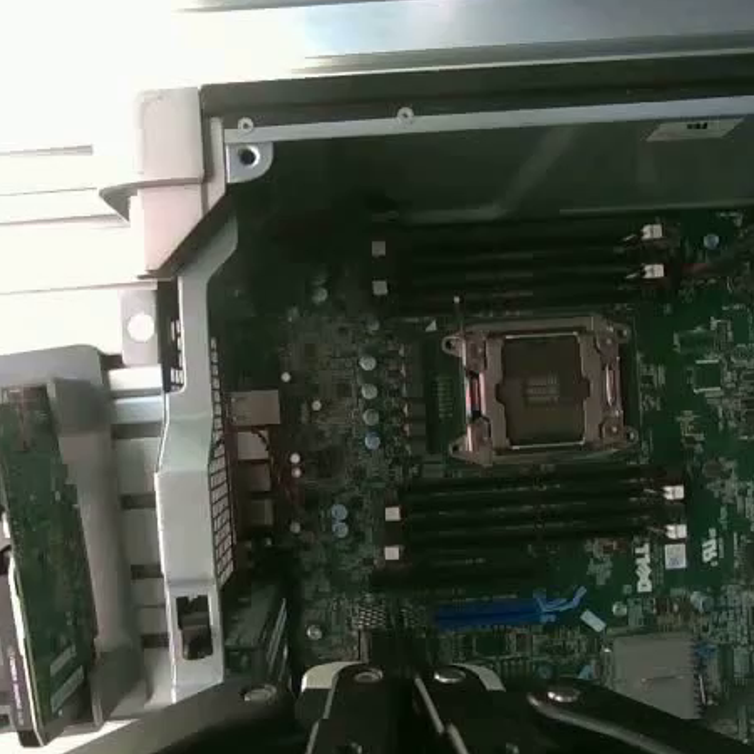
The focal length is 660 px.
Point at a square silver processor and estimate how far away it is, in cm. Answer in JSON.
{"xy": [543, 392], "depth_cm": 35.2}
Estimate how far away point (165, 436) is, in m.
0.21
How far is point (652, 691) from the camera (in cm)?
34.8
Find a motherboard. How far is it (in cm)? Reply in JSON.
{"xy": [520, 463], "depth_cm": 35.2}
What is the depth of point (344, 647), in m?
0.35
